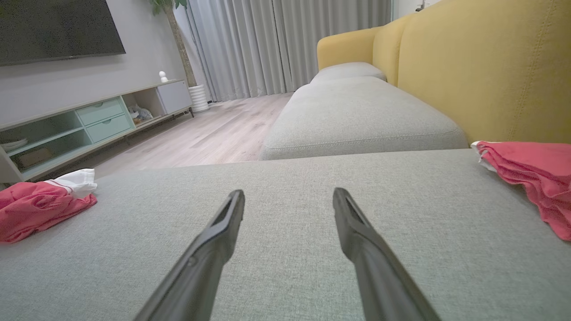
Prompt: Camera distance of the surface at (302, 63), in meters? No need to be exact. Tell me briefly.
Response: Depth: 3.3m.

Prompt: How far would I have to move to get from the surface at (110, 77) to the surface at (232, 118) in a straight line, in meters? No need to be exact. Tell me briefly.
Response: 1.3m or so.

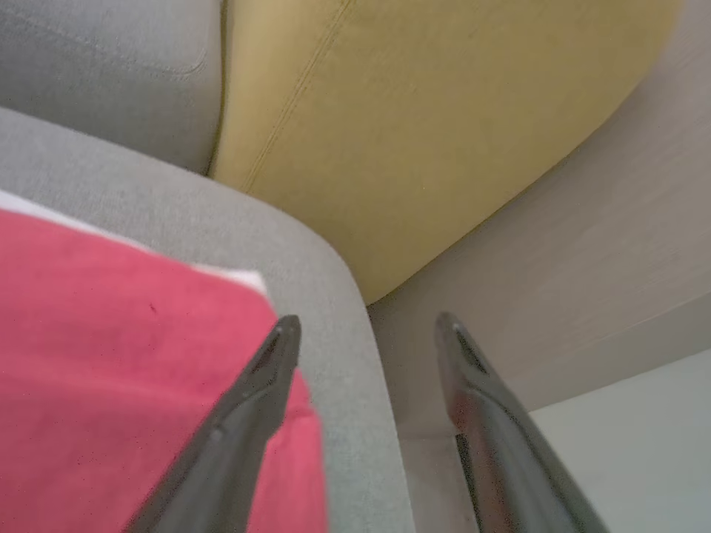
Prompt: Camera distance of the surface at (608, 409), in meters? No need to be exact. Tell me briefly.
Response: Depth: 0.5m.

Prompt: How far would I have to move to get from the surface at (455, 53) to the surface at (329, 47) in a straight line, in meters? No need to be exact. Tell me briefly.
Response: 0.1m or so.

